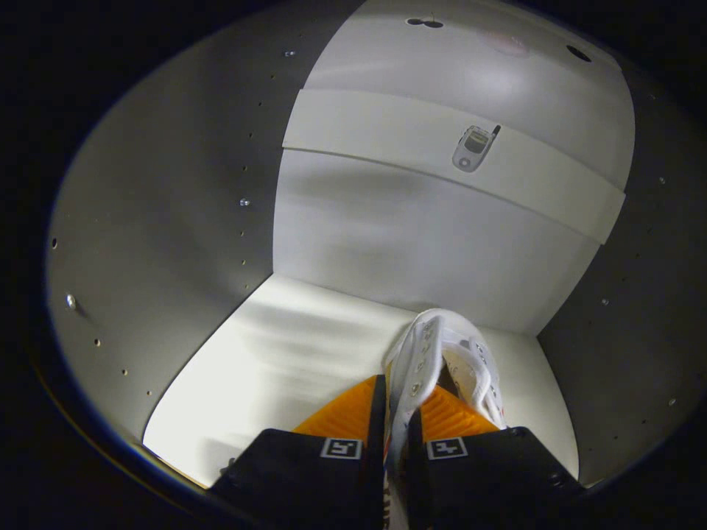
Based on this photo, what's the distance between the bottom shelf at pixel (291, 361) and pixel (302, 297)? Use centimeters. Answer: 8.5 cm
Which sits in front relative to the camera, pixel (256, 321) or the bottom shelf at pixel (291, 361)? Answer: The bottom shelf at pixel (291, 361)
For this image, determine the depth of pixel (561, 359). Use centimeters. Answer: 16.5 cm
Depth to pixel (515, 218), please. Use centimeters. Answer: 17.1 cm
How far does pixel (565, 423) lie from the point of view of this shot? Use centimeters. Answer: 10.2 cm
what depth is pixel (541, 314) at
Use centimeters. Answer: 20.9 cm
